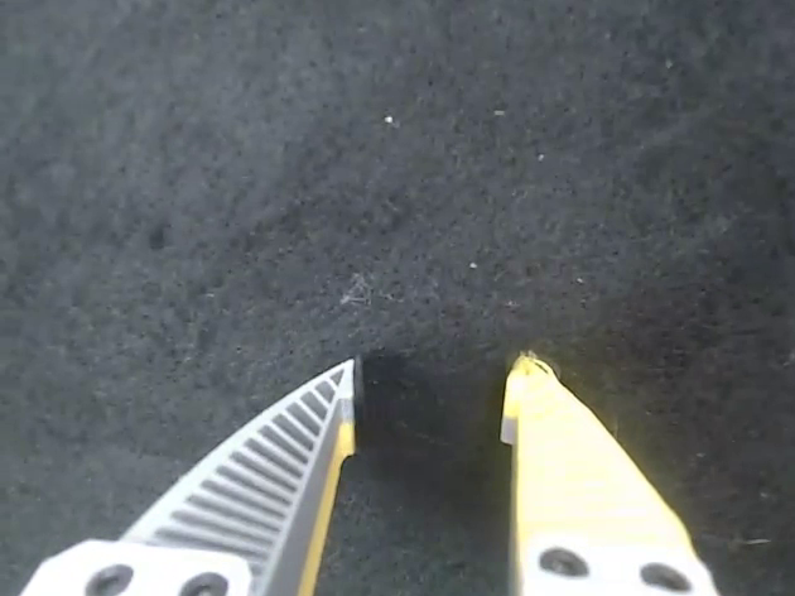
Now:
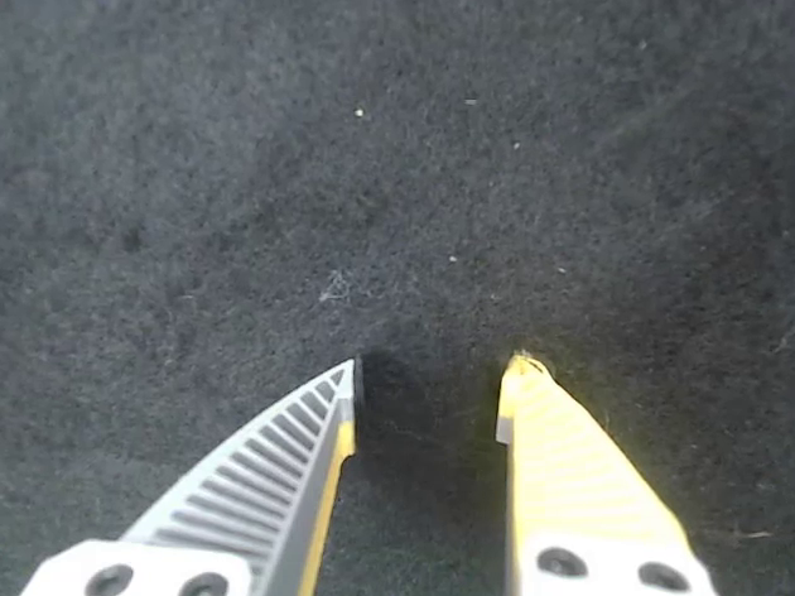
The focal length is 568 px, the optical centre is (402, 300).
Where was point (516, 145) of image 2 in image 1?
[541, 157]
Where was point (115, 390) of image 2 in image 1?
[132, 385]
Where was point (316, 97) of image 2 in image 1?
[346, 103]
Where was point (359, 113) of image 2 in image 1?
[388, 119]
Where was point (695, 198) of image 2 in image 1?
[714, 215]
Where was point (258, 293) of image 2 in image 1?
[279, 293]
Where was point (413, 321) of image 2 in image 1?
[431, 325]
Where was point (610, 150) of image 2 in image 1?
[632, 165]
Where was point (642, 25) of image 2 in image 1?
[669, 45]
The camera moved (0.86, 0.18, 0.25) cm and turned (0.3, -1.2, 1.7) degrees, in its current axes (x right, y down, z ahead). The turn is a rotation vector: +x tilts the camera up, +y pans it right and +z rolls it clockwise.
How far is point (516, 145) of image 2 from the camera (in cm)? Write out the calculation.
In image 1: (541, 157)
Lens distortion: small
With the camera's turn undone = (541, 157) rotated by (-0.3, 1.2, -1.7) degrees = (549, 155)
Shift in x = 549 − 516 = 33 px
Pixels from centre = 549 − 402 = 147 px
Depth = (focal length × move right − pixels from centre × move ahead) / shift = (568 × 0.86 − 147 × 0.25) / 33 = (488.48 − 36.75) / 33 = 451.73 / 33 = 13.7 cm
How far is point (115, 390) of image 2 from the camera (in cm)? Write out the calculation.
In image 1: (132, 385)
Lens distortion: small
With the camera's turn undone = (132, 385) rotated by (-0.3, 1.2, -1.7) degrees = (149, 395)
Shift in x = 149 − 115 = 34 px
Pixels from centre = 149 − 402 = -253 px
Depth = (focal length × move right − pixels from centre × move ahead) / shift = (568 × 0.86 − (-253) × 0.25) / 34 = (488.48 − (-63.25)) / 34 = 551.73 / 34 = 16.2 cm
